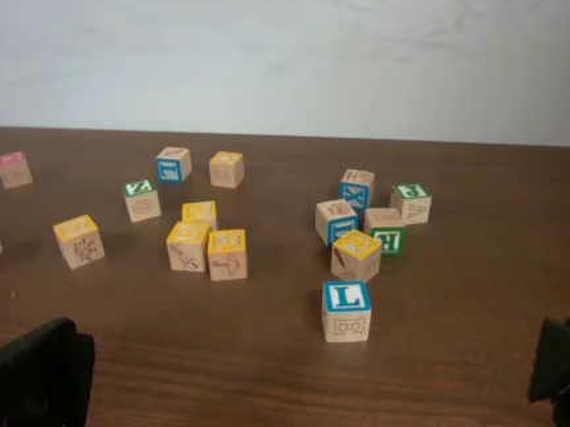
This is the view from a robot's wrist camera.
For a 13 mm opening, is the block at [346, 305] narrow enough? Return a boolean.
Answer:
false
Estimate the camera's range to the block at [346, 305]. (in mm) Roughly is fine.
Answer:
295
